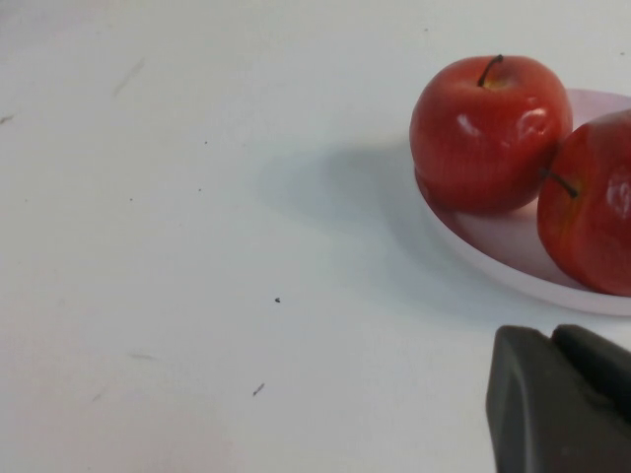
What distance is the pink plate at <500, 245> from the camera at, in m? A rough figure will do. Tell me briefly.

Measured from the camera, the pink plate at <500, 245> is 0.31 m away.

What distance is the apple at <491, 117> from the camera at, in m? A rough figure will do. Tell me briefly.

Measured from the camera, the apple at <491, 117> is 0.28 m away.

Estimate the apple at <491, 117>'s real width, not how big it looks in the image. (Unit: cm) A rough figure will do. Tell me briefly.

The width across the apple at <491, 117> works out to 8 cm.

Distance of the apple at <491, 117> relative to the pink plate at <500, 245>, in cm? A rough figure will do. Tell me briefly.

Straight-line distance, the pink plate at <500, 245> to the apple at <491, 117>: 7 cm.

